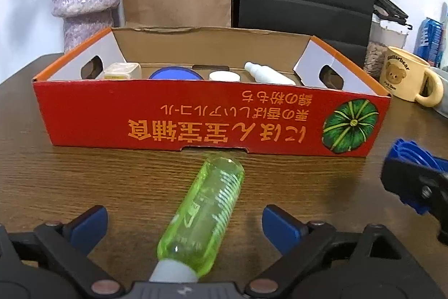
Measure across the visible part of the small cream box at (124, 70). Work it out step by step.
Real size: about 4.8 cm
Edge pixels: (104, 71), (141, 70)
Size in the image = sqrt((141 - 104)^2 + (71 - 70)^2) = 37 px
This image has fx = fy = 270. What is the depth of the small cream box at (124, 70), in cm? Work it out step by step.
Distance = focal length * real size / size in the image = 270 * 4.8 / 37 = 35.0 cm
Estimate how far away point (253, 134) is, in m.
0.224
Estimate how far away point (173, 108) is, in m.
0.214
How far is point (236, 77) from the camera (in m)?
0.346
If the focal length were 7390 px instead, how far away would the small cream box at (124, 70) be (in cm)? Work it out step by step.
Distance = focal length * real size / size in the image = 7390 * 4.8 / 37 = 958.7 cm
